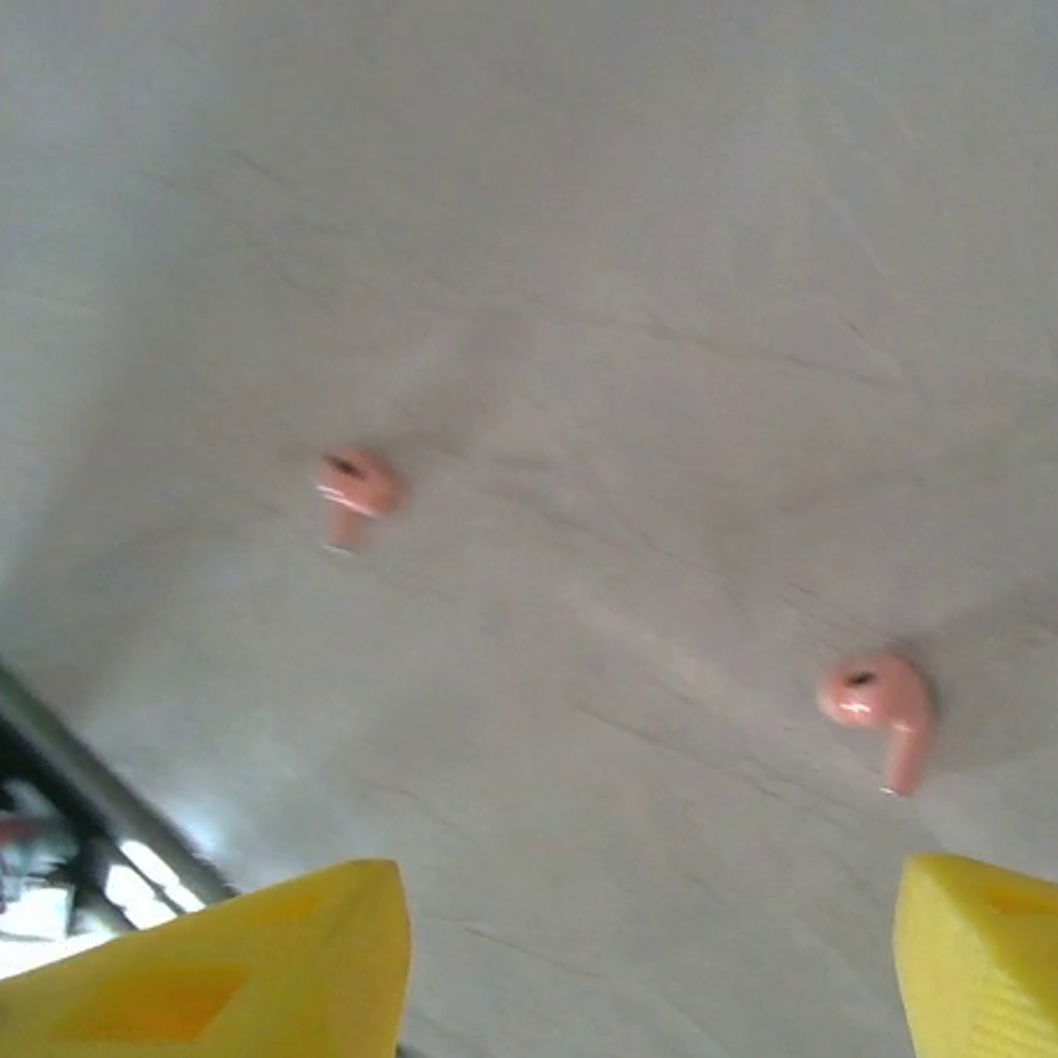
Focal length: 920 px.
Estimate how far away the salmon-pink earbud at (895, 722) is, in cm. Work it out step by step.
Actual span ≈ 2.5 cm
Edges: (847, 664), (923, 756)
Apparent span = √((923 − 847)² + (756 − 664)²) = 119 px
Distance = focal length × actual span / apparent span = 920 × 2.5 / 119 = 19.3 cm
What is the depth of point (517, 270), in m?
0.229
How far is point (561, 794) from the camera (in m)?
0.252
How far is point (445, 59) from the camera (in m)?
0.229
